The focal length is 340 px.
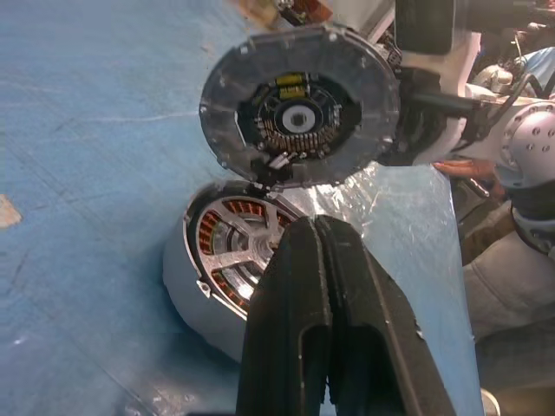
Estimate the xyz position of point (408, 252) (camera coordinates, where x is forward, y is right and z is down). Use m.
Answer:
(0.333, 0.127, 0.042)

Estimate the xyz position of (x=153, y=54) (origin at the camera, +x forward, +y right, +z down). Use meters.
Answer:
(0.313, -0.115, -0.144)

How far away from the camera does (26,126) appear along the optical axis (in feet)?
0.572

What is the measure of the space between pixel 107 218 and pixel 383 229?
10.07 inches

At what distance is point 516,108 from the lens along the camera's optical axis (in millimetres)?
248

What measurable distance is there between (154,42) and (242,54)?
24.3 cm

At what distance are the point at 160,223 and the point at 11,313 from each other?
0.076 meters

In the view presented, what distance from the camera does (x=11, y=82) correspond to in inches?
7.49

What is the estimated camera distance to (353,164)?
16.1 cm

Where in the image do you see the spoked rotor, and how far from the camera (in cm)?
[245, 245], 16.4 cm

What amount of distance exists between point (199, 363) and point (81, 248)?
71mm

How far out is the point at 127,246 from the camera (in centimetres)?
15.9

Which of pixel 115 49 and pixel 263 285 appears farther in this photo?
pixel 115 49

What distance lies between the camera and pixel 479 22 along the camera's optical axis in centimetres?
17.9

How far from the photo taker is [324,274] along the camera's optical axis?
68 millimetres

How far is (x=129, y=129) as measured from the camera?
0.219 meters

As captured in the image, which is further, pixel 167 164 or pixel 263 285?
pixel 167 164
